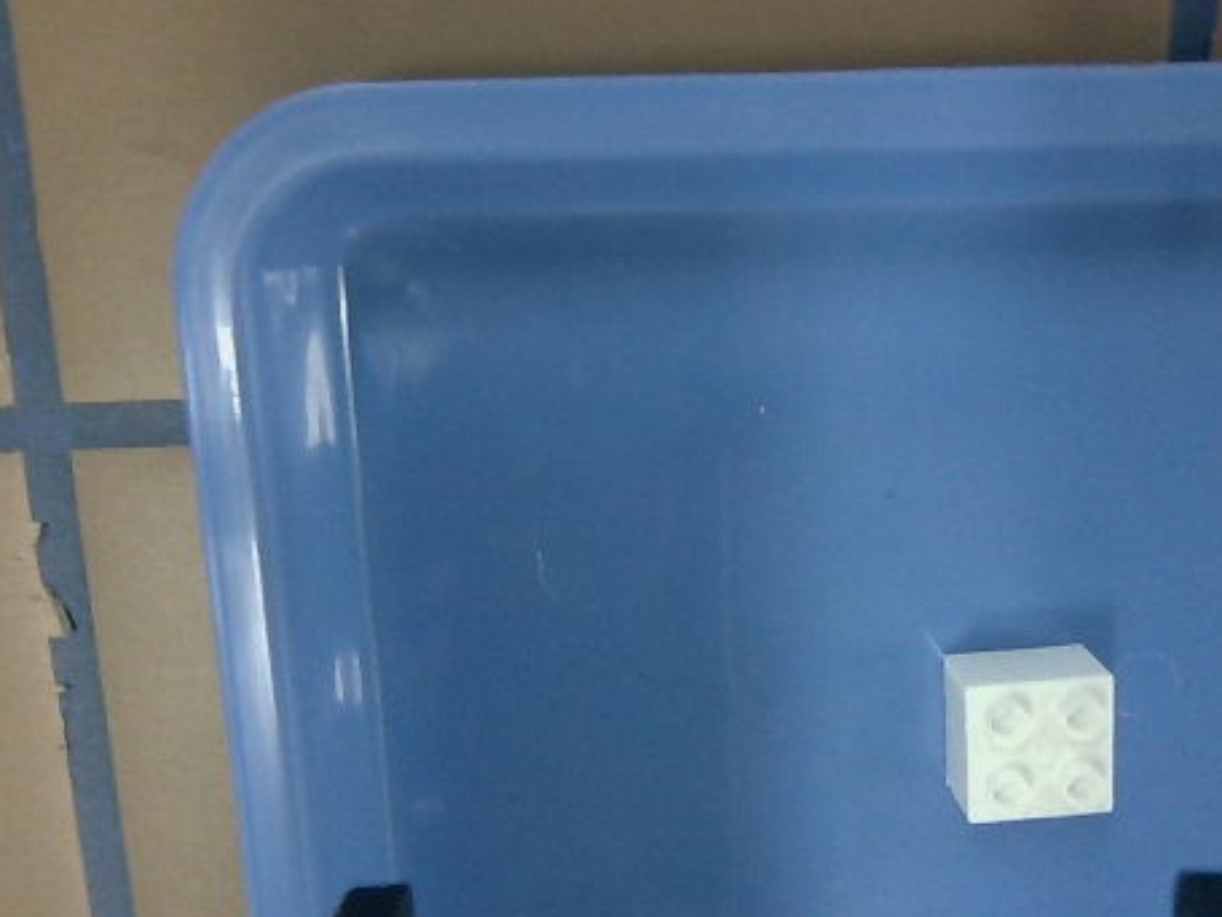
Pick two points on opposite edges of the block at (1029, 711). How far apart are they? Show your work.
Real size ≈ 3.6 cm
Edge pixels: (1028, 651), (1032, 820)
Apparent size = √((1032 − 1028)² + (820 − 651)²) = 169 px
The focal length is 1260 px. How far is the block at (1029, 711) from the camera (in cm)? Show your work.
Depth = focal length × real size ÷ apparent size = 1260 × 3.6 ÷ 169 = 26.8 cm
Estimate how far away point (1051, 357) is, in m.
0.268
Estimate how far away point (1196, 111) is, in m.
0.249
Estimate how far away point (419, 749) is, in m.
0.288
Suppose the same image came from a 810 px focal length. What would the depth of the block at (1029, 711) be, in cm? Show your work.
Depth = focal length × real size ÷ apparent size = 810 × 3.6 ÷ 169 = 17.3 cm
